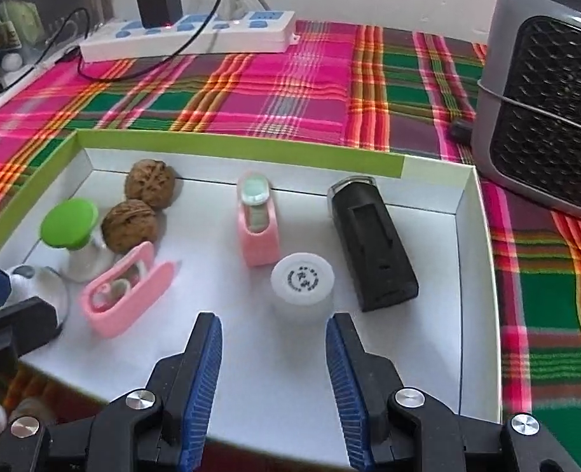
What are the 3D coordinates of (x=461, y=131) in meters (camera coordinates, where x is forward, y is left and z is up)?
(0.253, -0.122, 0.073)

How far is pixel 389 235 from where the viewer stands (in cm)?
16.7

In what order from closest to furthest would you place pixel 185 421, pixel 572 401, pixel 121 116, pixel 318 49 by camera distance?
pixel 185 421
pixel 572 401
pixel 121 116
pixel 318 49

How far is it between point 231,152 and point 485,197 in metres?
0.153

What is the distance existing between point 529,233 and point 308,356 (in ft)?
0.478

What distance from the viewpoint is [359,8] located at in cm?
44.8

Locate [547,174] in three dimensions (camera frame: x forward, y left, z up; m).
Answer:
(0.187, -0.148, 0.034)

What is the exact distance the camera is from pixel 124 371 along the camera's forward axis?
0.499 ft

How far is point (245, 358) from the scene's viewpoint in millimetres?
157

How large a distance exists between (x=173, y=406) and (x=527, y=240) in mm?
201

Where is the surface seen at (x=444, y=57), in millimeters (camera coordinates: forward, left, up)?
(363, -166, 188)

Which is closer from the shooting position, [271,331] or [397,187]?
[271,331]

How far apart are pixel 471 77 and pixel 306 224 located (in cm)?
25.9

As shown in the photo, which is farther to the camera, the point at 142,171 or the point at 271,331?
the point at 142,171

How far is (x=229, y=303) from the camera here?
0.573 ft

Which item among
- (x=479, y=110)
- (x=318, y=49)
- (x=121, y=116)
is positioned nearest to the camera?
(x=479, y=110)

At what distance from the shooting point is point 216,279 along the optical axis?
183mm

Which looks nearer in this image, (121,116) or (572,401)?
(572,401)

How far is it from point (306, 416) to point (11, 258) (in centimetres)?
17.7

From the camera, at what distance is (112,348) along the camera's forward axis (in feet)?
0.521

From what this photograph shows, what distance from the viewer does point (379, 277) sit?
0.158m

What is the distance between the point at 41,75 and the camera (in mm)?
397

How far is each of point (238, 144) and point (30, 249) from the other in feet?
0.452
